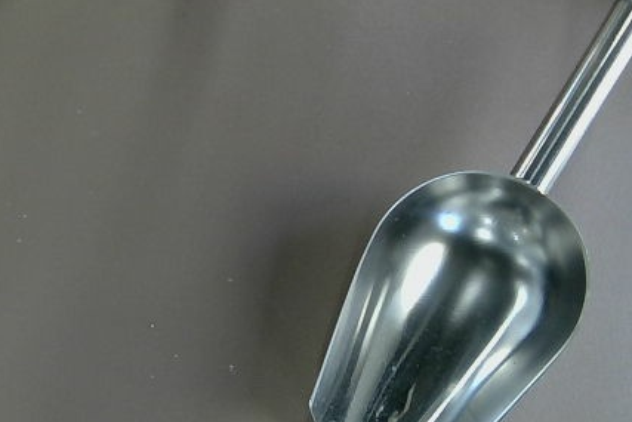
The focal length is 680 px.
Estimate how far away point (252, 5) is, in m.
0.35
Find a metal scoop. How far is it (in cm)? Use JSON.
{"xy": [464, 305], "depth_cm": 31.1}
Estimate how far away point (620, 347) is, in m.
0.33
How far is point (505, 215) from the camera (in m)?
0.30
